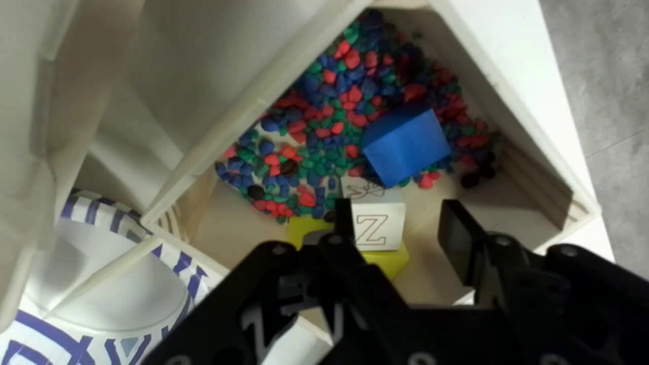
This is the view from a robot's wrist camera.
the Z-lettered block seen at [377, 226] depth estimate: 18.4 cm
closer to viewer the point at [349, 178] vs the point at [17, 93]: the point at [17, 93]
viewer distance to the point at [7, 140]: 13.4 cm
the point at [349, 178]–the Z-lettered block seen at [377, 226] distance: 3.1 cm
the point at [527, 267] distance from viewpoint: 10.6 cm
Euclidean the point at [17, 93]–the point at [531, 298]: 16.8 cm
